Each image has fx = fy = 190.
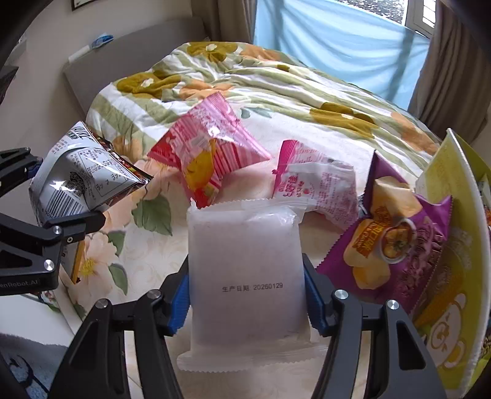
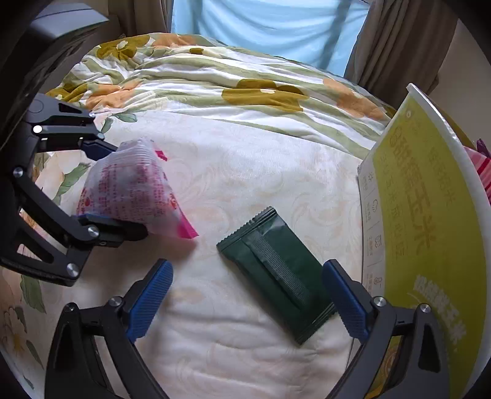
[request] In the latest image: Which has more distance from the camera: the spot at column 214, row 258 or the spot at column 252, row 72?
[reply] spot at column 252, row 72
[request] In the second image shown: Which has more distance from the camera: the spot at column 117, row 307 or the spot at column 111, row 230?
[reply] spot at column 111, row 230
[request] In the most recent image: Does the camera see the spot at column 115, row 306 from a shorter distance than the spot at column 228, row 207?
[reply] yes
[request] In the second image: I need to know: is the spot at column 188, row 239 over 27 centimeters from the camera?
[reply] no
